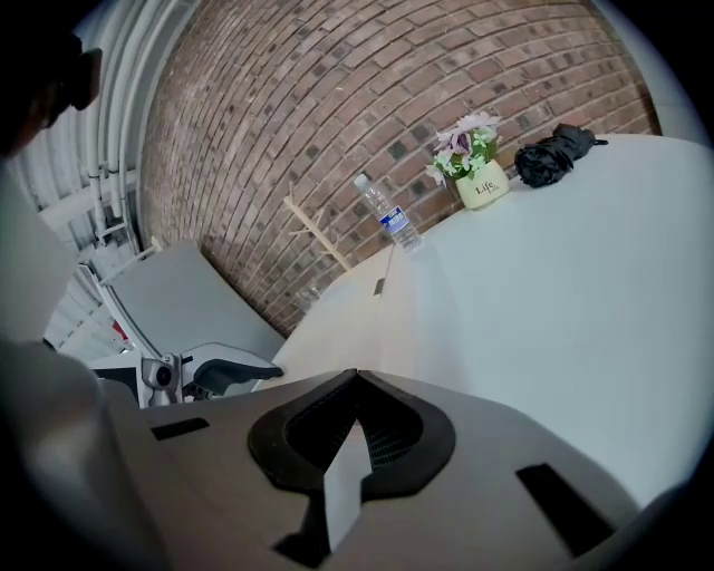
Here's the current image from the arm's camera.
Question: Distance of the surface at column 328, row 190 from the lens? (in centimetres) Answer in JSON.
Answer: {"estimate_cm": 48.4}

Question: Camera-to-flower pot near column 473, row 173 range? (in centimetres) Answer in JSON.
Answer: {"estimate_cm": 25.4}

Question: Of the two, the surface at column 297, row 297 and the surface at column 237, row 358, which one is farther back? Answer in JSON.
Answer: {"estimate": "surface at column 297, row 297"}

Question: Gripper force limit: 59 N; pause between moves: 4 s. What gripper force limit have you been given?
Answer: 59 N

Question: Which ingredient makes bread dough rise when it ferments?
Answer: Yeast

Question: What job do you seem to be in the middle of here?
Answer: Possibly picking up or arranging tabletop items

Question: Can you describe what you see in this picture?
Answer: A wrist or gripper camera looks past dark jaws at a white table holding a clear plastic bottle, a pot of flowers and a folded black umbrella, with a brick-patterned wall behind and another robot gripper off to the left.

